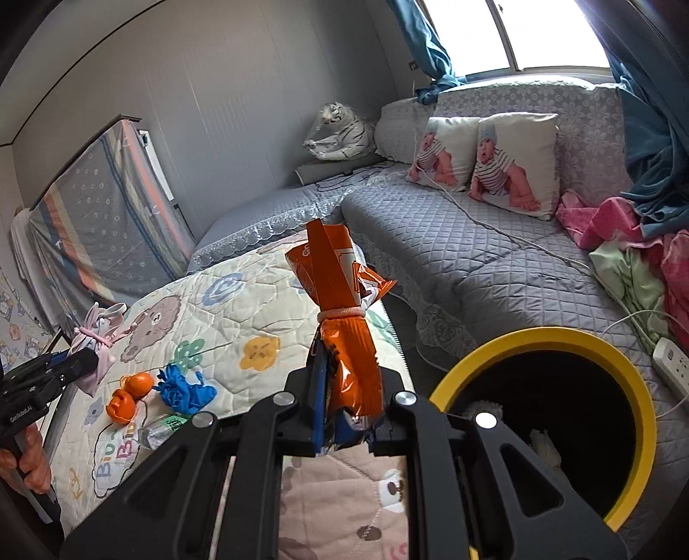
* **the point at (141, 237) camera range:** 5.1 ft
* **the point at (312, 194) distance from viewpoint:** 5.3 ft
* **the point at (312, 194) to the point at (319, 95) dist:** 3.7 ft
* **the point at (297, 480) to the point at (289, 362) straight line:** 0.5 ft
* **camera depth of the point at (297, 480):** 0.5 ft
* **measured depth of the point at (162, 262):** 5.6 ft
